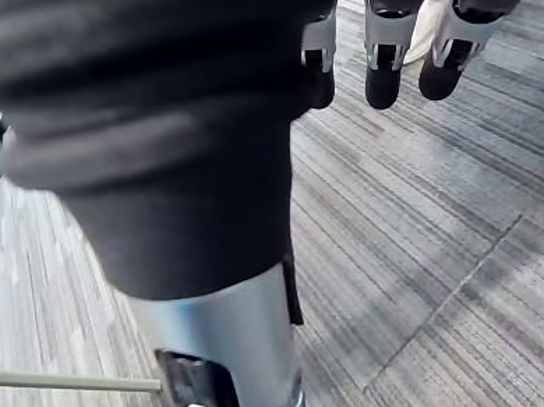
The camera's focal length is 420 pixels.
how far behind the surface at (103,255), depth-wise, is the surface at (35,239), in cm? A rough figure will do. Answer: 139 centimetres, approximately.
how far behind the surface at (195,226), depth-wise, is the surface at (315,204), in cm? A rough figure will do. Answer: 70 centimetres, approximately.
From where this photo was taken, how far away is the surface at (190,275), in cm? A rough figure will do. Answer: Maybe 7 centimetres.
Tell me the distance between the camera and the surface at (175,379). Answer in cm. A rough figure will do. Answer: The camera is 8 centimetres from the surface at (175,379).
